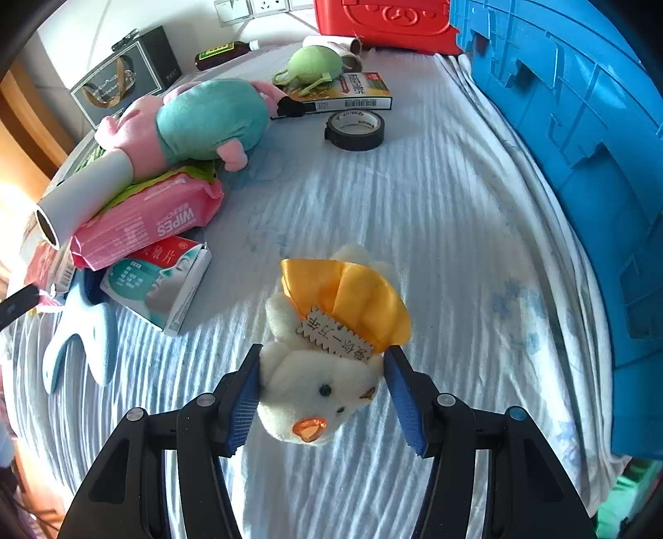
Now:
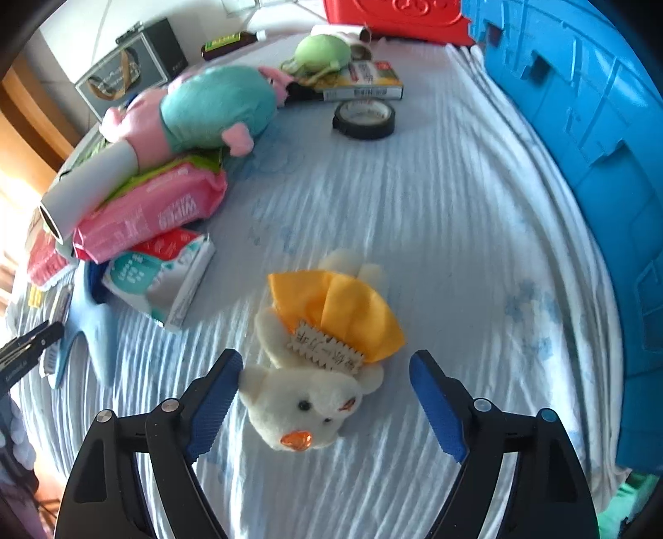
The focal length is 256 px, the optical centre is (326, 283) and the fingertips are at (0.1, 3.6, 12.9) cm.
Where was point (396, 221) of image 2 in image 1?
[386, 226]
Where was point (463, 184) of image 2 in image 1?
[450, 190]
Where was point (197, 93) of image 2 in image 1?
[193, 107]
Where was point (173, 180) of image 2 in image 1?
[170, 189]
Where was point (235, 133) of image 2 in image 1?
[230, 149]
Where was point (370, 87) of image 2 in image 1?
[360, 98]
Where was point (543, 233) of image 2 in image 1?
[528, 234]
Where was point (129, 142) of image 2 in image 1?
[125, 152]
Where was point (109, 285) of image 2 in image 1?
[107, 291]
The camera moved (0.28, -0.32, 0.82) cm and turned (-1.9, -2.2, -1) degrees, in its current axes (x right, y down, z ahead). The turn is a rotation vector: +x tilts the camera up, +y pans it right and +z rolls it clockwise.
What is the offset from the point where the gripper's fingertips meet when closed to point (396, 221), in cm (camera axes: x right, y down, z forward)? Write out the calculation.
In image 1: (386, 226)
Lens distortion: small
Without the rotation = (386, 226) rotated by (1.9, 2.2, 1) degrees = (398, 218)
Shift in y = 218 - 221 = -3 px, too small to triangulate
Estimated depth ≈ 16.8 cm
Right of the camera ≈ 4.8 cm
Down from the camera ≈ -4.3 cm
From the fingertips = (right, down, depth) - fingertips = (4.8, -4.3, 16.8) - (0.1, 3.6, 12.9) = (4.7, -7.9, 3.9) cm
If I closed now, would that point be between the fingertips? no
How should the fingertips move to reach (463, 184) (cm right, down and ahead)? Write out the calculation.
In image 1: (450, 190)
Lens distortion: too large to triangulate
Estimated depth ≈ 17.3 cm
Right of the camera ≈ 11.0 cm
Down from the camera ≈ -7.9 cm
From the fingertips = (right, down, depth) - fingertips = (11.0, -7.9, 17.3) - (0.1, 3.6, 12.9) = (10.9, -11.5, 4.4) cm
If I closed now, would that point be between the fingertips? no
